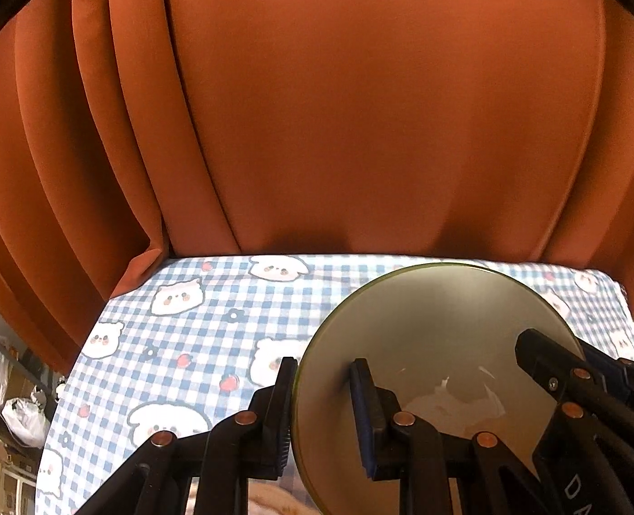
200 mm: is the spot at (x=299, y=233) farther than that from the camera? yes
what depth is the spot at (x=468, y=457) at
(in millimetres) Digits only. 55
Give the depth of the spot at (x=156, y=361) relative to the camera. (in millimetres) Digits only. 331
